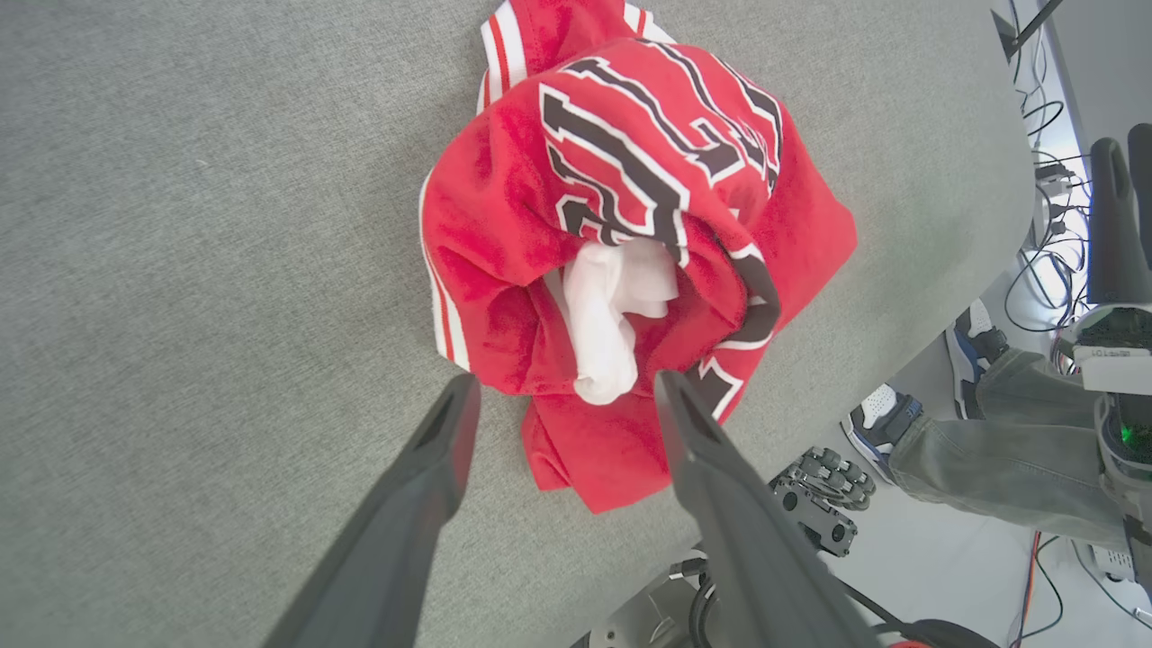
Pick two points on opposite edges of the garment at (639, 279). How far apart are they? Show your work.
Physical span ≈ 12.4 cm
Opposite edges: (455, 139), (755, 367)
Span in the image = √((755 - 455)² + (367 - 139)²) = 377 px
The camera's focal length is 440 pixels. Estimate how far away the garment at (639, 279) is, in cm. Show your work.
Distance from the camera = focal length · physical span / span in the image = 440 · 12.4 / 377 = 14.5 cm
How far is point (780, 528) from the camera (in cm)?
6.4
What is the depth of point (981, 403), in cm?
88.5
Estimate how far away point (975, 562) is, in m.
0.945
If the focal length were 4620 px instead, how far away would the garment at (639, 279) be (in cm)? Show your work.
Distance from the camera = focal length · physical span / span in the image = 4620 · 12.4 / 377 = 152.0 cm
